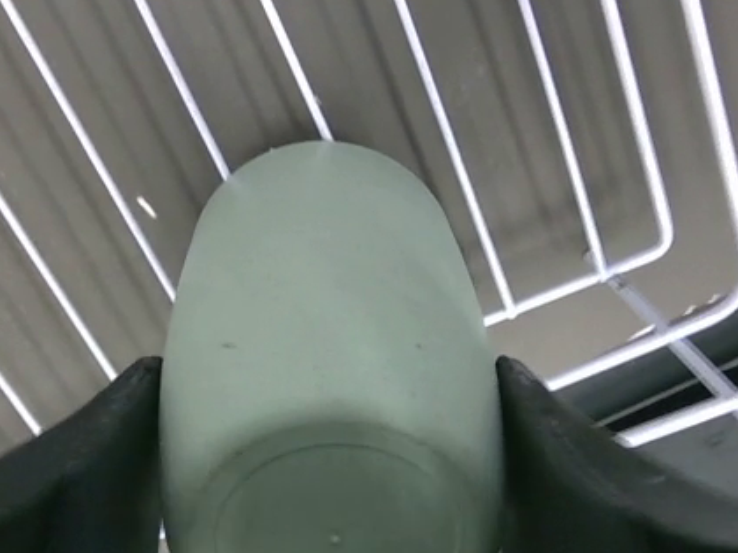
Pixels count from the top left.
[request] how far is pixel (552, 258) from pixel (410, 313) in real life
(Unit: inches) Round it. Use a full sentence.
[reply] Between pixel (410, 313) and pixel (552, 258), the distance is 4 inches.
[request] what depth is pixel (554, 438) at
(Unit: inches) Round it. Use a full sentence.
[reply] The picture puts pixel (554, 438) at a depth of 4 inches.
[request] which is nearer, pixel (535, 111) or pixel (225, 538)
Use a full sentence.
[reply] In this photo, of pixel (535, 111) and pixel (225, 538), the one closer to the camera is pixel (225, 538).
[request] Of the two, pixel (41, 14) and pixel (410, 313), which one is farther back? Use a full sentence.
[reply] Of pixel (41, 14) and pixel (410, 313), the more distant from the viewpoint is pixel (41, 14).
